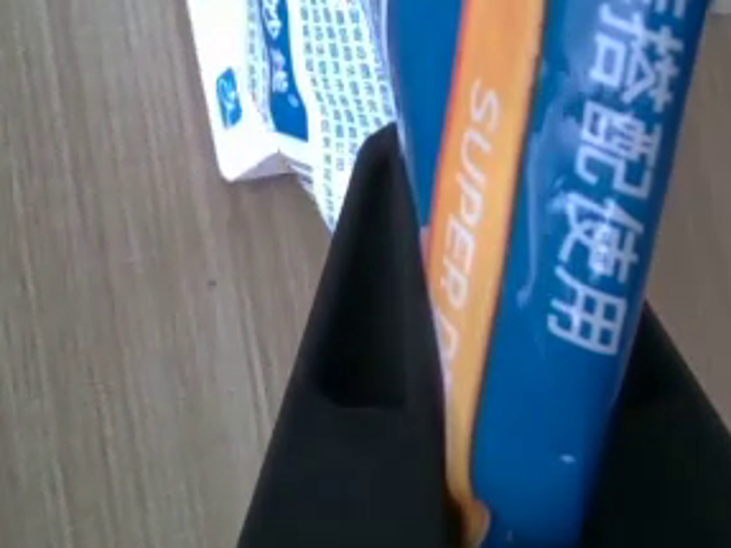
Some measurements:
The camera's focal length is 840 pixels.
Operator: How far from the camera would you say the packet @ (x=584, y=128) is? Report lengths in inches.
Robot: About 2.1in.
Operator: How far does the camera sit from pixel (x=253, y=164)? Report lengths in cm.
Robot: Looks like 27.4cm.
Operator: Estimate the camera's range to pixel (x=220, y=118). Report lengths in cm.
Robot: I'd estimate 27.5cm.
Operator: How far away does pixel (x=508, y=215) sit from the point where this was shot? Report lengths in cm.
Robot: It's roughly 5.7cm from the lens.
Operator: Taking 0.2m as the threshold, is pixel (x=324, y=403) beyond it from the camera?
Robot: No.
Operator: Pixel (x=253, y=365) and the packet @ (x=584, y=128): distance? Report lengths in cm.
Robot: My estimate is 24.6cm.
